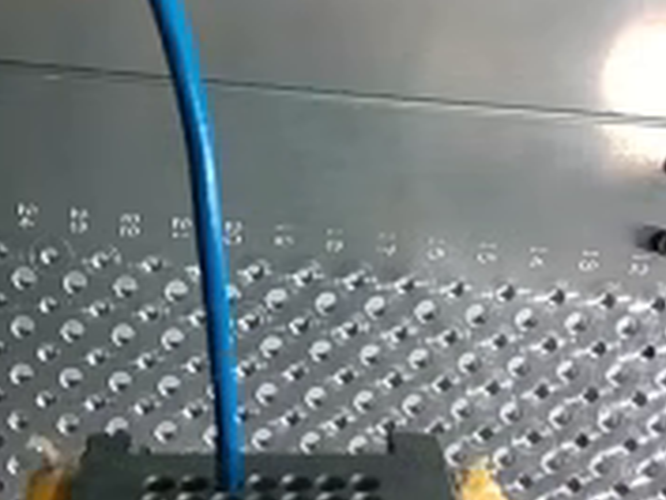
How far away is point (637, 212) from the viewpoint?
45.2cm

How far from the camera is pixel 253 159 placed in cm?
43.5

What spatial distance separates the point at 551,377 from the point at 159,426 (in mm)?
160

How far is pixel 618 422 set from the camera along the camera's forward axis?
472 millimetres

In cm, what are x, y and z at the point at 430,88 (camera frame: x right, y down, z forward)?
(3.6, -6.0, 43.5)

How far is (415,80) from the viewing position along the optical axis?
0.43 metres

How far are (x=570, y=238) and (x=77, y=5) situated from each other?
20.7 centimetres

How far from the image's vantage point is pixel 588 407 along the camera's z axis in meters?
0.47

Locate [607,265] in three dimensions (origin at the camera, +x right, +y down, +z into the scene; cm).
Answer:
(10.7, 0.6, 45.6)

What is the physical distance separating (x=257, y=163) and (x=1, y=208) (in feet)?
0.33

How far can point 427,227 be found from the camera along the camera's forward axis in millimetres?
446

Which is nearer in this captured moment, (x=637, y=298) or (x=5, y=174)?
(x=5, y=174)

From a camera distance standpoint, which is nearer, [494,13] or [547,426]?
[494,13]

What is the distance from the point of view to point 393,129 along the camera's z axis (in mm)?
437

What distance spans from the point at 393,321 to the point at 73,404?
0.439ft

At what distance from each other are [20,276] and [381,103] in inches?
6.10

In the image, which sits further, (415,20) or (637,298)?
(637,298)

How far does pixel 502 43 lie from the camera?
1.422 ft

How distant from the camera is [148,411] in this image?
1.491 feet

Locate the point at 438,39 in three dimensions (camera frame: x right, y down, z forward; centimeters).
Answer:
(3.8, -7.7, 43.1)

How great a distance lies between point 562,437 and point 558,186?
0.10 meters
